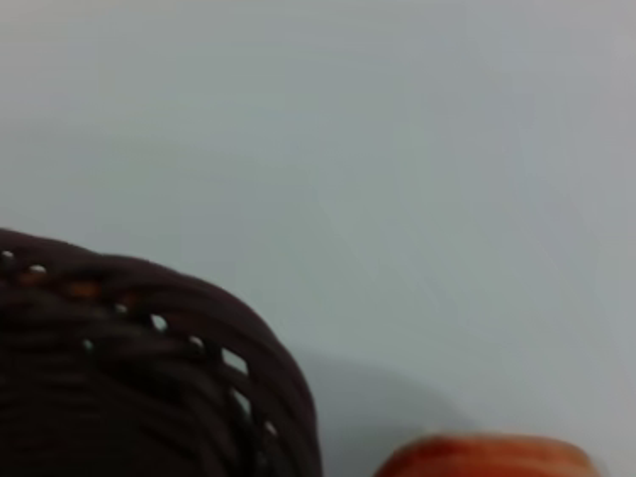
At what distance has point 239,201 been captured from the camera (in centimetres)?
30.3

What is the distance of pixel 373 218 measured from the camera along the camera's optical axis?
0.29 meters

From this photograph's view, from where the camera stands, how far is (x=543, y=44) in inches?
12.41

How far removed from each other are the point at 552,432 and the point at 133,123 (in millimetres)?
168

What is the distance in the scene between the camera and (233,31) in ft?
1.14

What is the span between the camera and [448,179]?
293 mm

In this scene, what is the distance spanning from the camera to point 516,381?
251 mm

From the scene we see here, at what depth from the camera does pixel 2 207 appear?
321 millimetres

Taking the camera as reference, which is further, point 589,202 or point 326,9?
point 326,9

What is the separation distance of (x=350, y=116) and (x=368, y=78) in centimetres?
1.6

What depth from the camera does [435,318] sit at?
26.7 centimetres

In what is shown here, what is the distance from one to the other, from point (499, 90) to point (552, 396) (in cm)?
10.2

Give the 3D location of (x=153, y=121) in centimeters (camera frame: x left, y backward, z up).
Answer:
(5.3, -33.1, 3.8)

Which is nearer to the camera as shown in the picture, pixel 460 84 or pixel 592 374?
pixel 592 374

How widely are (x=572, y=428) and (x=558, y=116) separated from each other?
3.86 inches

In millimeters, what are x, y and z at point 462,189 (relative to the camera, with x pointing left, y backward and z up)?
(-40, -290, 14)

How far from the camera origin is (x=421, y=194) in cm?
29.1

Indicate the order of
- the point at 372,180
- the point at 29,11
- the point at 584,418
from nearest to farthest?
the point at 584,418
the point at 372,180
the point at 29,11

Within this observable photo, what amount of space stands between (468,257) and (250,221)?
0.213 ft

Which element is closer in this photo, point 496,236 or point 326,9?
point 496,236

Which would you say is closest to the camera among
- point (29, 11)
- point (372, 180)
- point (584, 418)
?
point (584, 418)

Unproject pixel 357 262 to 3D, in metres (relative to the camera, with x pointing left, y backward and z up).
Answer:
(-0.011, -0.282, -0.007)

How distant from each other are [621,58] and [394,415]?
13.0 cm
